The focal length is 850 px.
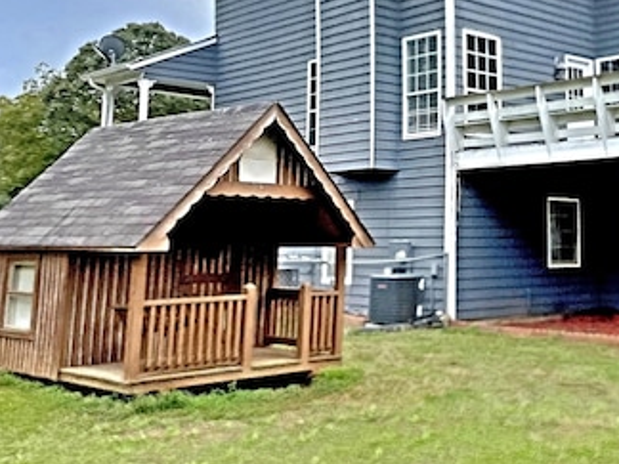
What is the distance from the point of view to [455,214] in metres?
13.1

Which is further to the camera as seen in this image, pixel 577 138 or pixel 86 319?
pixel 577 138

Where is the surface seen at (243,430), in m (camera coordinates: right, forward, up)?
(-0.46, 6.47, -1.43)

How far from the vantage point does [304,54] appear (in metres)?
15.9

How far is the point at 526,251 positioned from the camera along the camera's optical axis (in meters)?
14.1

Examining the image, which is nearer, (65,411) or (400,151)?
(65,411)

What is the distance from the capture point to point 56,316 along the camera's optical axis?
26.2 feet

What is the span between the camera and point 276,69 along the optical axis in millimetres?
16621

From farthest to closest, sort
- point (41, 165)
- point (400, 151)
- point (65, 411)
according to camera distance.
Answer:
point (41, 165), point (400, 151), point (65, 411)

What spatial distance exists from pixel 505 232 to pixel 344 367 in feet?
18.7

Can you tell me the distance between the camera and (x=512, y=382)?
8400 mm

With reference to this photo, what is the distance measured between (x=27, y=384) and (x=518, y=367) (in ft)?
16.1

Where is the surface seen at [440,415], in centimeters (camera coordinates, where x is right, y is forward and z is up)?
(106, 692, -147)

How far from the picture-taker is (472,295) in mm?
13313

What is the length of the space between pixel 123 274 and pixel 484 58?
7.88 m

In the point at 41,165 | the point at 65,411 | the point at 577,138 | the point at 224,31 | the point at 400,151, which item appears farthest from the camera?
the point at 41,165

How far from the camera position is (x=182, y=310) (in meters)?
7.49

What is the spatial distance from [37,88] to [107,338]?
79.1 feet

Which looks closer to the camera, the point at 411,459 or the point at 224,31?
the point at 411,459

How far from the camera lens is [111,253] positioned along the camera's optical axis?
24.0 feet

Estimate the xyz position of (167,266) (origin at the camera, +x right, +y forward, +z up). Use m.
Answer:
(-1.32, 8.34, -0.31)

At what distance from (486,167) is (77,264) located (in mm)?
6746

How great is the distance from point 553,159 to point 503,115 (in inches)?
44.7
